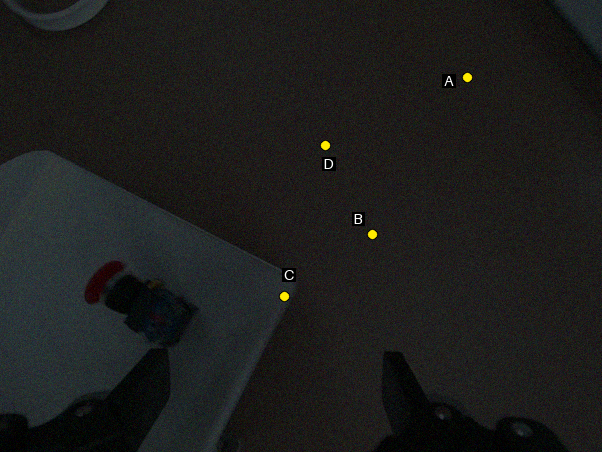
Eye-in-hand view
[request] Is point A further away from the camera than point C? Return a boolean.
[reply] True
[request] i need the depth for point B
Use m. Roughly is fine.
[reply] 0.43 metres.
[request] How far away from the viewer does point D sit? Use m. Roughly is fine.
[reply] 0.45 metres.
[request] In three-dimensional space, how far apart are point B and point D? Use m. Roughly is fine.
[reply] 0.12 metres.
